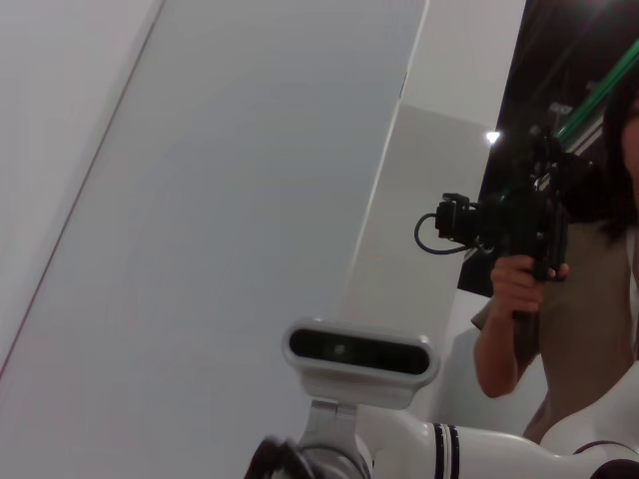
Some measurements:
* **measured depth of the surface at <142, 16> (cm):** 85.2
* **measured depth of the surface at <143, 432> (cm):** 74.5
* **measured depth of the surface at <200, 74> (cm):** 87.1
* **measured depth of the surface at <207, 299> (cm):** 79.0
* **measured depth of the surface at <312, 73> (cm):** 87.6
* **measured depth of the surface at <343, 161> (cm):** 84.5
